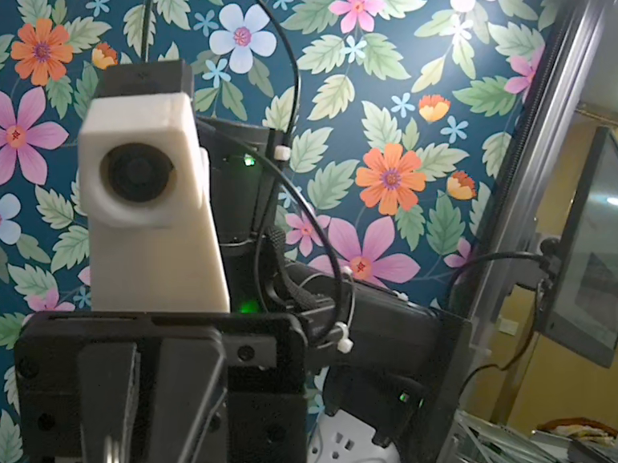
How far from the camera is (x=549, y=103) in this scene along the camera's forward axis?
2.643 feet

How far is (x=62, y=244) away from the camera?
685mm

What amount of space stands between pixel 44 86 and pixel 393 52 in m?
0.47

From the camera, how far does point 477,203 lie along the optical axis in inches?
32.20

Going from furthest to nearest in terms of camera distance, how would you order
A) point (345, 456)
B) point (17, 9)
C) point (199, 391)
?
point (17, 9) → point (345, 456) → point (199, 391)

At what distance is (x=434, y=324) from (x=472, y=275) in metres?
0.31

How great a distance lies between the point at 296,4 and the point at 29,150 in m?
0.41

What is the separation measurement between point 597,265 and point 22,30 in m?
0.75

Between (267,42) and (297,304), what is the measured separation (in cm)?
51.4

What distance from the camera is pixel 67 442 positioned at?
0.603 feet

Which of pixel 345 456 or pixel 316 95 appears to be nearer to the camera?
pixel 345 456

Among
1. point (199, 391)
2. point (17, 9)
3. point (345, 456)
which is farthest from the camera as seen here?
point (17, 9)

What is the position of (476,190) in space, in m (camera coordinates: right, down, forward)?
(0.198, -0.051, 0.817)

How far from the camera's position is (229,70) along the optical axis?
728 mm

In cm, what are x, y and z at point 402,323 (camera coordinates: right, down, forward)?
(6.2, 6.4, 45.6)

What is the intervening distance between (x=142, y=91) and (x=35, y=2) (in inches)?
25.50

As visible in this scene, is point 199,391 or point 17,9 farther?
point 17,9

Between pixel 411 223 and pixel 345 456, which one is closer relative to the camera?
pixel 345 456

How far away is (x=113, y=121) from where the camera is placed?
5.74 inches

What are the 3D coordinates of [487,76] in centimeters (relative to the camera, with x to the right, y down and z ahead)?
(21.1, -18.8, 81.3)

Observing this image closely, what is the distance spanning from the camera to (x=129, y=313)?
19.3cm

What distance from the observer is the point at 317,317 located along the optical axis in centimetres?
30.7

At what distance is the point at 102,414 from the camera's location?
5.86 inches
